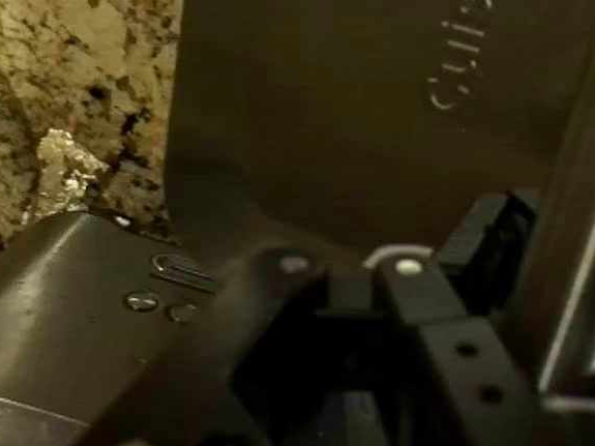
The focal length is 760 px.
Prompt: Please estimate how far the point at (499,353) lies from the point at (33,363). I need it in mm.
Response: The distance is about 310 millimetres.

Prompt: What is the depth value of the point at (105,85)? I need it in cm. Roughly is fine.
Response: It's roughly 47 centimetres from the lens.

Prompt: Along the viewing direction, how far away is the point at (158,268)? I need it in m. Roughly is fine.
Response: The point at (158,268) sits about 0.46 metres away.

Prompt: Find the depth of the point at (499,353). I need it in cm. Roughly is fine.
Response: I'd say 10 centimetres.

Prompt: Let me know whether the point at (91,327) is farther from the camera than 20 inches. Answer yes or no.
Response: No

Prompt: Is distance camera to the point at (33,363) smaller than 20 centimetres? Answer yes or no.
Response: No

